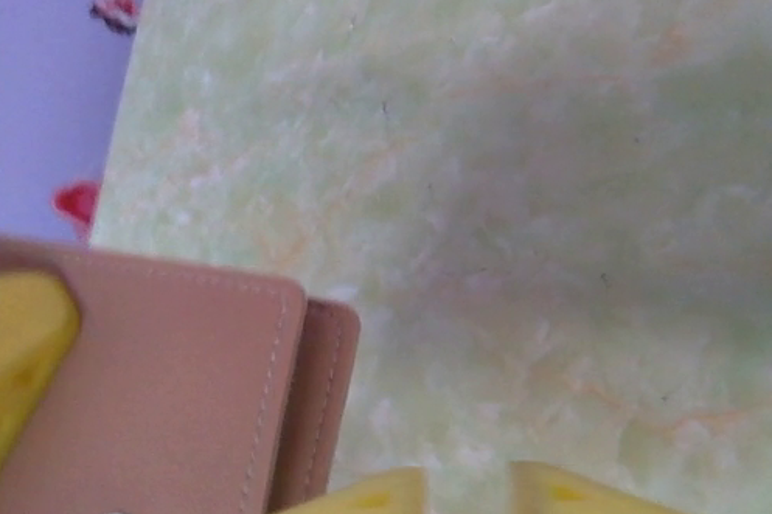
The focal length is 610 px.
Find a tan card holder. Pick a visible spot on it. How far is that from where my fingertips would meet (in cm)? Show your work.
Where the fingertips would meet: at (467, 492), depth ≈ 9.3 cm
Tan card holder: at (188, 416), depth ≈ 10.9 cm
Forward = object depth - fingertip depth = 10.9 - 9.3 = 1.6 cm
Right of the fingertips ≈ -5.0 cm
Down from the fingertips ≈ -0.7 cm
Distance = √(forward² + right² + down²) = √(1.6² + (-5.0)² + (-0.7)²) = 5.3 cm
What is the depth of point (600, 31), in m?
0.221
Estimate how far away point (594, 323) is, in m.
0.203
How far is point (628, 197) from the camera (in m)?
0.203
